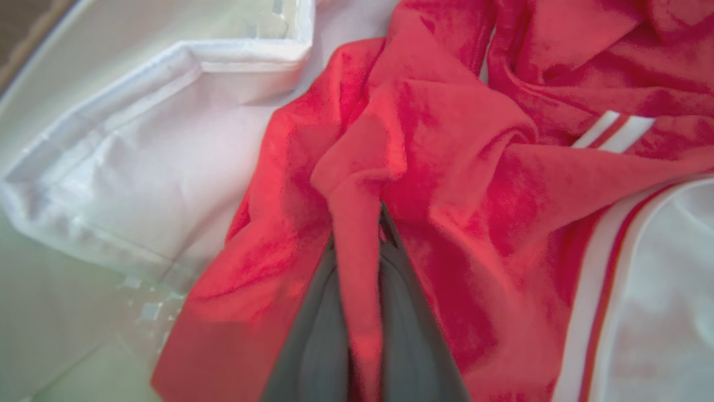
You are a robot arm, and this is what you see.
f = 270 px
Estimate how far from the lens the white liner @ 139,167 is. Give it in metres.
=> Looks like 0.082 m.
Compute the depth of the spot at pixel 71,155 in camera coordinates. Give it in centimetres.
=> 6.6 cm, roughly.
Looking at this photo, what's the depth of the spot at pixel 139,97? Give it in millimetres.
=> Maybe 74 mm.
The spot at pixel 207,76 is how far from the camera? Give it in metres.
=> It's roughly 0.086 m from the lens.
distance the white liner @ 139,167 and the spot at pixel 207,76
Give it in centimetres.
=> About 3.6 cm, straight-line.
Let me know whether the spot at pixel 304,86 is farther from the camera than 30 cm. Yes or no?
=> no
